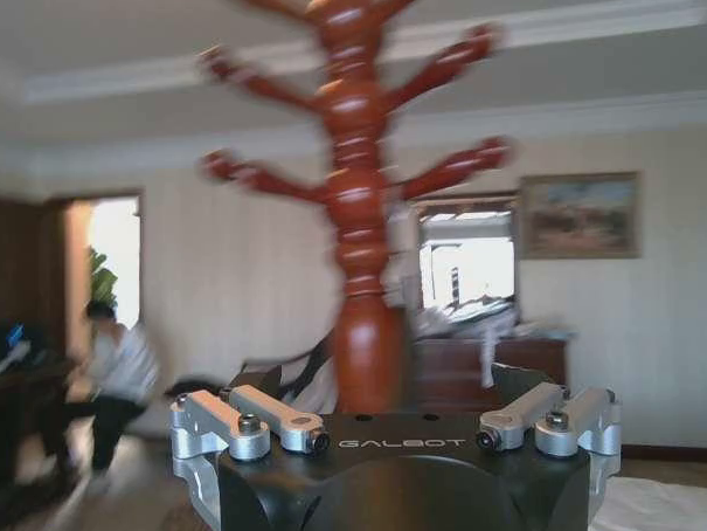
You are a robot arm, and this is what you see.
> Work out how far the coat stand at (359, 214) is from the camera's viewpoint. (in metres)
0.46
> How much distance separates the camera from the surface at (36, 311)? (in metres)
3.94
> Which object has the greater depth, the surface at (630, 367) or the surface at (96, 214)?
surface at (96, 214)
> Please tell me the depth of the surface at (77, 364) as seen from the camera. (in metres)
2.88
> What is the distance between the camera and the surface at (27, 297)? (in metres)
3.89
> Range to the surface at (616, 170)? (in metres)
3.20
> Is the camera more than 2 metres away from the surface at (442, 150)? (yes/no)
Yes.
